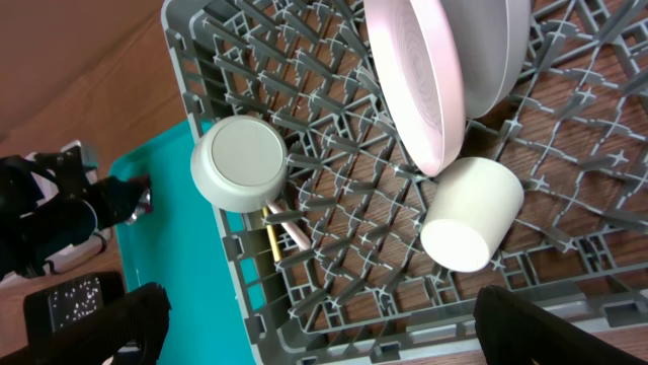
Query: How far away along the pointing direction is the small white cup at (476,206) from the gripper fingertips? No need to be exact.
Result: approx. 16 cm
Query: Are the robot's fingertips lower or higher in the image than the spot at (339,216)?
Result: lower
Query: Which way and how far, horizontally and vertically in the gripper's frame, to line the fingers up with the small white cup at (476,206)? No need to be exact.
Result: 12 cm to the right / 6 cm down
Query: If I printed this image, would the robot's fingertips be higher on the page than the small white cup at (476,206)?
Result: no
